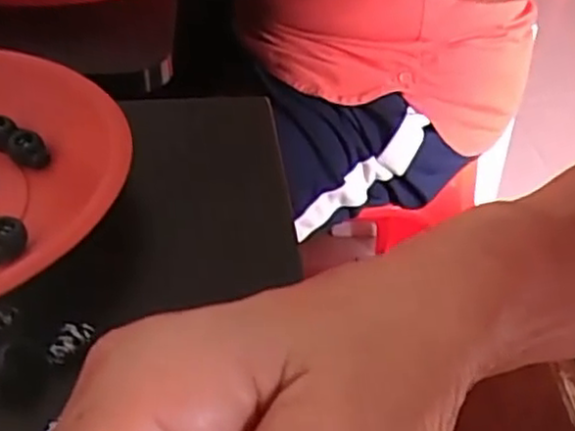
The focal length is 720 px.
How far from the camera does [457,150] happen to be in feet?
2.564

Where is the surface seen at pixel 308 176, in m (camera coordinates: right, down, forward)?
(0.021, -0.039, 0.713)

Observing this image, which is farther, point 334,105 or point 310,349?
point 334,105

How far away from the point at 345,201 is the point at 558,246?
529 millimetres

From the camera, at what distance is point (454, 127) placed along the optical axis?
76.1 centimetres

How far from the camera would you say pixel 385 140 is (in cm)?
71.2

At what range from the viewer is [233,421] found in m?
0.132

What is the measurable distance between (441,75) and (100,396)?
66.9 cm

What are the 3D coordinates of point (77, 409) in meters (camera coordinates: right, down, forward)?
(-0.038, 0.035, 0.132)

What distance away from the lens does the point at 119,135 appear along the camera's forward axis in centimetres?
31.3

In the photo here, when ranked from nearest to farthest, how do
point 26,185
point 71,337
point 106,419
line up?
point 106,419
point 71,337
point 26,185

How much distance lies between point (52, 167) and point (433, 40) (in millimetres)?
488

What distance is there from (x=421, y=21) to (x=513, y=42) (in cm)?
12.6

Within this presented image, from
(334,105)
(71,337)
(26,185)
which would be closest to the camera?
(71,337)

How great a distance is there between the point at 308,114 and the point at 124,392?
61.9 cm

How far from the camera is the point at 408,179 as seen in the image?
0.750 meters

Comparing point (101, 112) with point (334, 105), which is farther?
point (334, 105)

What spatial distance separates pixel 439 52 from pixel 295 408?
0.654 meters

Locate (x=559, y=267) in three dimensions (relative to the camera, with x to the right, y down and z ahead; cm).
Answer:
(8.1, 1.6, 20.9)

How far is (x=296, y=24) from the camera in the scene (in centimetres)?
76.6

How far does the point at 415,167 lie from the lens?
742 mm

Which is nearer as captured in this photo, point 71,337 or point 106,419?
point 106,419

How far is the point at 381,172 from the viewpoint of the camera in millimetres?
733
